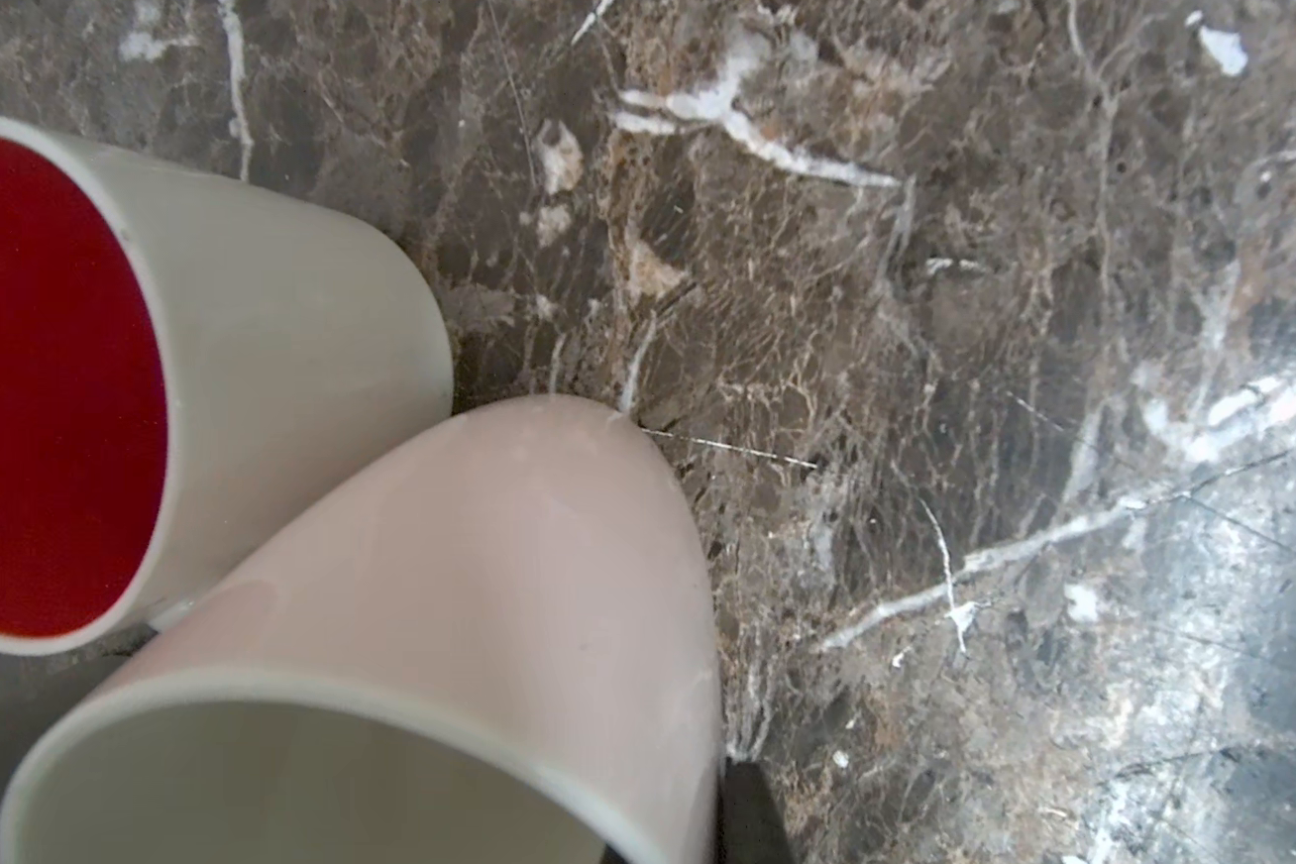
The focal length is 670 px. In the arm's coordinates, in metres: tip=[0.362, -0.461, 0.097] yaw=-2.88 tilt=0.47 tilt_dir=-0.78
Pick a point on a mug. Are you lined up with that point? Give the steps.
Mug: pixel (119, 349)
Where the gripper would land: (765, 616)
Gap right in the picture ≈ -0.150 m
Gap up in the picture ≈ 0.063 m
Picture right, in the arm's axes = (cos(yaw), sin(yaw)) = (cos(-2.88), sin(-2.88)) = (-0.966, -0.259)
Picture up, in the arm's axes = (-sin(yaw), cos(yaw)) = (0.259, -0.966)
Move = gap right · picture right + gap up · picture up = -0.150 · (-0.966, -0.259) + 0.063 · (0.259, -0.966) = (0.161, -0.022) m
Target = tip + move = (0.362, -0.461) + (0.161, -0.022) = (0.523, -0.483) m
Length of the move = √(0.161² + (-0.022)²) = 0.162 m
Lined up (within 0.02 m)? 0.162 ≥ 0.02, so no
